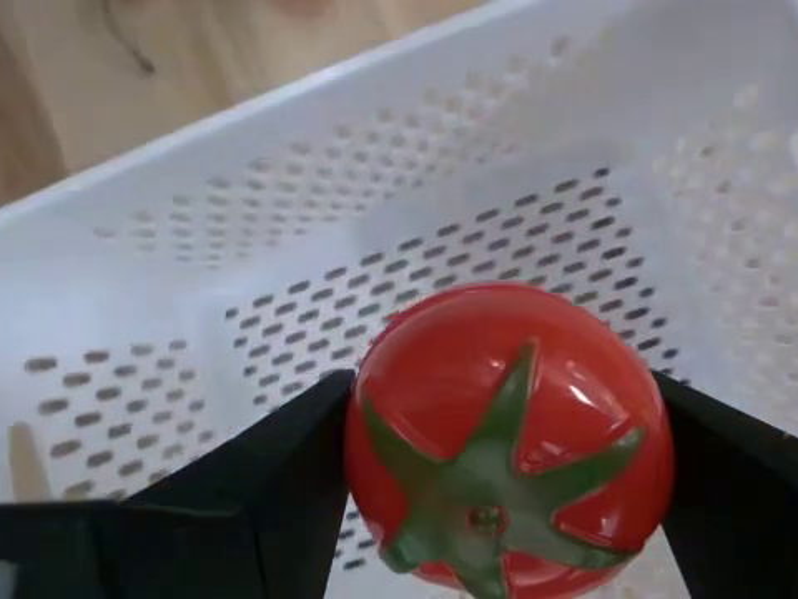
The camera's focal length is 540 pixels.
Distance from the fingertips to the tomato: 33 mm.
